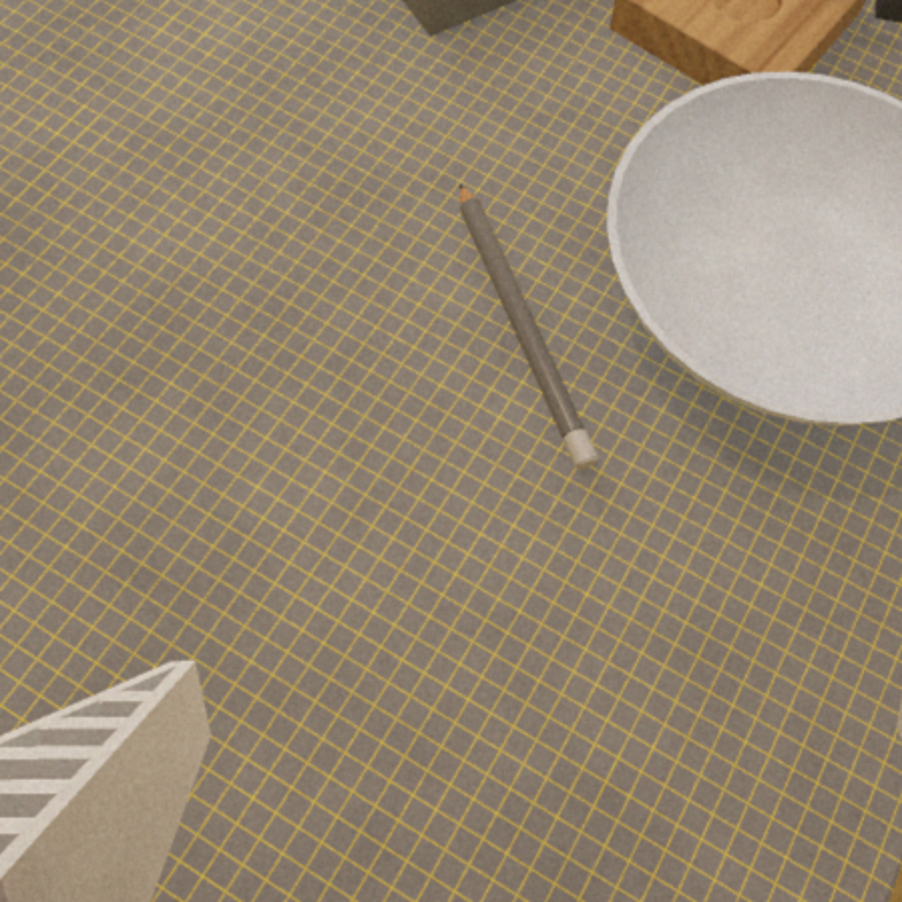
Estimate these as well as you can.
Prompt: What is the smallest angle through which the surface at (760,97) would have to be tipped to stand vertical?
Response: about 22°

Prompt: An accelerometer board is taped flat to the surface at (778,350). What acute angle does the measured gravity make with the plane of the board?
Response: about 90°

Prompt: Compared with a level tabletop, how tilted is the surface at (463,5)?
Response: about 90°

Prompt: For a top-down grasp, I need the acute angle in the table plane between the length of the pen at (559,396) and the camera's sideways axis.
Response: about 70°

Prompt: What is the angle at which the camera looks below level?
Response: about 67°

